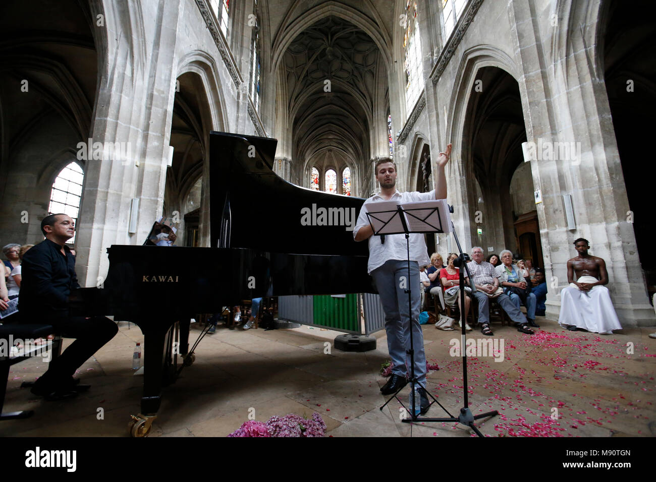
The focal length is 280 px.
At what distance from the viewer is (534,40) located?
5.05 metres

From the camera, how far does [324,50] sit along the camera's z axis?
2050 cm

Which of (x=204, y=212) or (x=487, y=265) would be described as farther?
(x=204, y=212)

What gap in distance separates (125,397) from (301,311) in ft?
10.6

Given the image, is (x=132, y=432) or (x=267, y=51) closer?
(x=132, y=432)

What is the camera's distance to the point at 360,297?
14.0 feet

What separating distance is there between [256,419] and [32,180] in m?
13.3

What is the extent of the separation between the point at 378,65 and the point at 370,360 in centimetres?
2304

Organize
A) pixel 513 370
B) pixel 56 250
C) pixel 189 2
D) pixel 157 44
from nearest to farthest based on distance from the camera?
pixel 56 250
pixel 513 370
pixel 157 44
pixel 189 2

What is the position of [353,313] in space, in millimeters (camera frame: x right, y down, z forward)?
(379, 1057, 4051)

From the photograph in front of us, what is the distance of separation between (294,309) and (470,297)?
3.04m

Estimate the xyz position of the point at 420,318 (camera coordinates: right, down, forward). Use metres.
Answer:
(1.78, 1.50, 5.32)

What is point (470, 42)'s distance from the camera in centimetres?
732

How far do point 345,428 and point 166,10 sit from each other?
739 centimetres

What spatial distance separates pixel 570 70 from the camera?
15.1 feet

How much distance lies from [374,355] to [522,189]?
14690mm

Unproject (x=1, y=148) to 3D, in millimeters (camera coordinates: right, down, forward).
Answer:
(-11027, -3130, 9383)

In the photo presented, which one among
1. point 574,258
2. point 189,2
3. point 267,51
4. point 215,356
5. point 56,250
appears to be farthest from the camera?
point 267,51

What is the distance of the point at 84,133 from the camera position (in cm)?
927

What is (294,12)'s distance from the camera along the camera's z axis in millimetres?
15398

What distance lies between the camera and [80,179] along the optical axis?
11039 mm

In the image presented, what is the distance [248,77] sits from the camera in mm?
10445

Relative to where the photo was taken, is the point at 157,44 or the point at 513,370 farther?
the point at 157,44
